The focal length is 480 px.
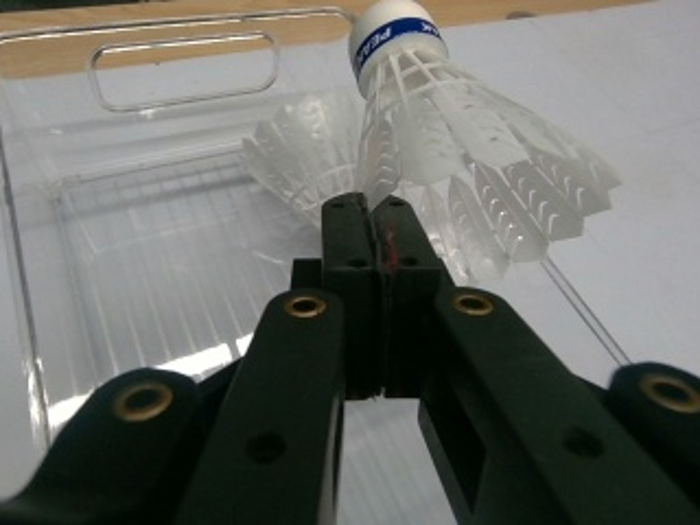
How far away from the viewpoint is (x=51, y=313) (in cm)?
19.6

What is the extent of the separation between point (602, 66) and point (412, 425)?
359 millimetres

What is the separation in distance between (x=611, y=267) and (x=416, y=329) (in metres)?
0.238

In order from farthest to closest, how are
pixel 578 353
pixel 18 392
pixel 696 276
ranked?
pixel 696 276, pixel 578 353, pixel 18 392

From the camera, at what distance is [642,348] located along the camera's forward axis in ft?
0.825

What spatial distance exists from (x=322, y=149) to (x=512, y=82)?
0.736 feet

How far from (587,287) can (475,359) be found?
0.231 m

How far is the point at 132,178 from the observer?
0.244 m

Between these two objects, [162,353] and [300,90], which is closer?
[162,353]

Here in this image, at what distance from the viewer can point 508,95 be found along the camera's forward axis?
13.86 inches

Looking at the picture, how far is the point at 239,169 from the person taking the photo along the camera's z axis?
0.859 ft

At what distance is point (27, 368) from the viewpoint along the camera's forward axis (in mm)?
183

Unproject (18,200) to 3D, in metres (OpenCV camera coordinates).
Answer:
(-0.160, -0.030, 0.223)

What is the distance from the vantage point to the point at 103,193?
235 mm

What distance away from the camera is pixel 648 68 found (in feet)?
1.359

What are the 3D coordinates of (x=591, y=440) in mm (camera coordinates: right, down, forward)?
(27, 20, 53)

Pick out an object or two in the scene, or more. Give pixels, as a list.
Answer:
- white shuttlecock (464, 141)
- tray (5, 165)

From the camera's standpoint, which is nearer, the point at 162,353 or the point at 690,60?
the point at 162,353
